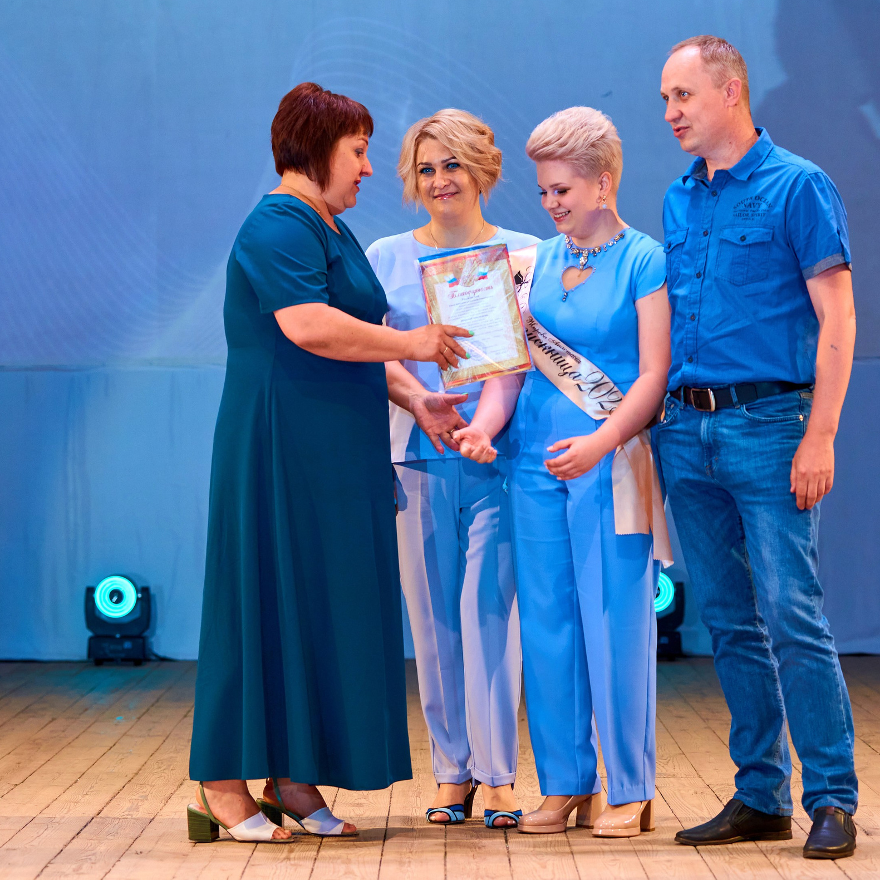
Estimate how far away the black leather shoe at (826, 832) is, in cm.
661.1
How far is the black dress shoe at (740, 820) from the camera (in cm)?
678.6
